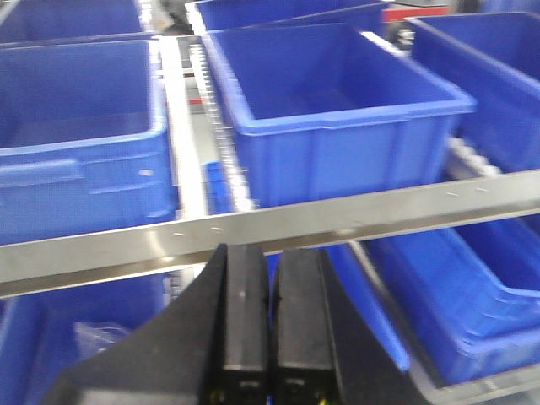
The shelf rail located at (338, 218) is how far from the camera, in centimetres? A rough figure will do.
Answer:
approximately 68 cm
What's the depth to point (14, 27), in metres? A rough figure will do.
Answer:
approximately 1.00 m
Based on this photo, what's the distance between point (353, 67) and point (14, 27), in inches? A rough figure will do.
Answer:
approximately 32 in
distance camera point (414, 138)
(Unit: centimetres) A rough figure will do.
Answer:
approximately 64 cm
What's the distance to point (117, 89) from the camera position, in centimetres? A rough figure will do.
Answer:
approximately 88 cm
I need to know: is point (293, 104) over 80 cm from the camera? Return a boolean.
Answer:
true
